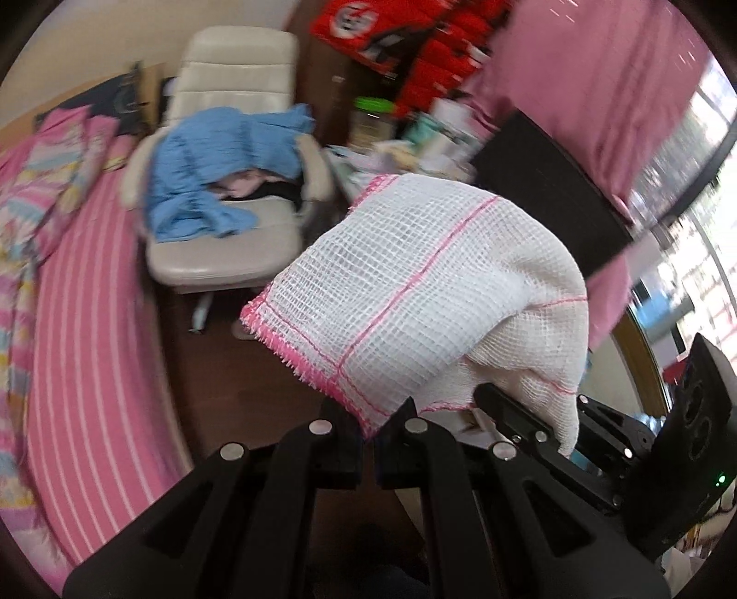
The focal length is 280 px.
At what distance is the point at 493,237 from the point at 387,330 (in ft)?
0.17

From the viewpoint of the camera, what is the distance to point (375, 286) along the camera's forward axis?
0.09m

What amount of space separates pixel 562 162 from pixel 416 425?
0.83 metres

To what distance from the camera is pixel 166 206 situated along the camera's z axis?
0.68 meters

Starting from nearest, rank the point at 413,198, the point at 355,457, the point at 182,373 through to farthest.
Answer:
the point at 355,457 < the point at 413,198 < the point at 182,373

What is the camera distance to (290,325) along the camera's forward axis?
3.54 inches

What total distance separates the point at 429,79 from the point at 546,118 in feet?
1.31

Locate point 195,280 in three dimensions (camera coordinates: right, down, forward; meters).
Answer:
(-0.492, -0.053, 0.715)

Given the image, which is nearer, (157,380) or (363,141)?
(157,380)

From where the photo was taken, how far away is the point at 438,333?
0.09 metres

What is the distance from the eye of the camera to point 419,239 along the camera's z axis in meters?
0.10

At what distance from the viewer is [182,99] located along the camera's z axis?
687 millimetres

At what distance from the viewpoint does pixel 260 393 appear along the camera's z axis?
3.370 ft

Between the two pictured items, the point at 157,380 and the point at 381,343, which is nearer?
the point at 381,343

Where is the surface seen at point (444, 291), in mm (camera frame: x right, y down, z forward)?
(25, -3, 89)

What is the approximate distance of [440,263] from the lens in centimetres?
9.3

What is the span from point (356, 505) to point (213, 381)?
748 mm

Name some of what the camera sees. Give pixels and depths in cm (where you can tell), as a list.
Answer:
- white mesh cloth (415,295)
- cream chair (221,258): 75.0 cm
- pink striped bed (92,323)
- dark screen (544,194): 63.7 cm
